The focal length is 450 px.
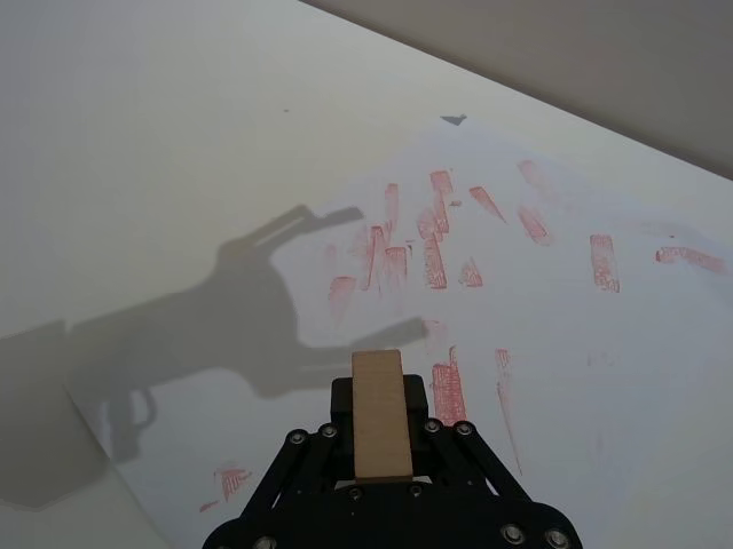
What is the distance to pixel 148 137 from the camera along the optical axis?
1.062 ft

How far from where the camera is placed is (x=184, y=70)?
380 mm

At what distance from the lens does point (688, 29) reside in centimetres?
26.1

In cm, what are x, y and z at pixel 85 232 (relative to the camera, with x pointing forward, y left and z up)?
(26.7, 16.6, 2.5)

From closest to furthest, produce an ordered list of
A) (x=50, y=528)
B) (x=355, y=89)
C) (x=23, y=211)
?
(x=50, y=528), (x=23, y=211), (x=355, y=89)

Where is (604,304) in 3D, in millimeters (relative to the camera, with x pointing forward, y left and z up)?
(236, -127, -16)

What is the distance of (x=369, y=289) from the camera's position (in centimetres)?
24.2

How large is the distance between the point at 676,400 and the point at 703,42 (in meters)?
0.207

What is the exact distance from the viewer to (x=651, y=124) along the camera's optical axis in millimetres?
308

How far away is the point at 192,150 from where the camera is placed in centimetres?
31.4

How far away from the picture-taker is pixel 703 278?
244mm

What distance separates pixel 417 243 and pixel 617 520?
16.0 cm

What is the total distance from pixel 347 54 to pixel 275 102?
0.289 ft

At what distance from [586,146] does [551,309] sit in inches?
5.60

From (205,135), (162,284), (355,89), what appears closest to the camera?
(162,284)

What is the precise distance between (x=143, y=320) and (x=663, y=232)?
11.63 inches

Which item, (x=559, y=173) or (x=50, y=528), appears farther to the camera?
(x=559, y=173)

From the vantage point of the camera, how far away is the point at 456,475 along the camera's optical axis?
0.124m

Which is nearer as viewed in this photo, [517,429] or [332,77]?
[517,429]

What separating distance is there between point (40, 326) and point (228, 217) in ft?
0.369

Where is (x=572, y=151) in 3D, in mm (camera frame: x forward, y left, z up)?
(307, -143, 85)

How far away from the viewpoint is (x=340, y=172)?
0.299 meters
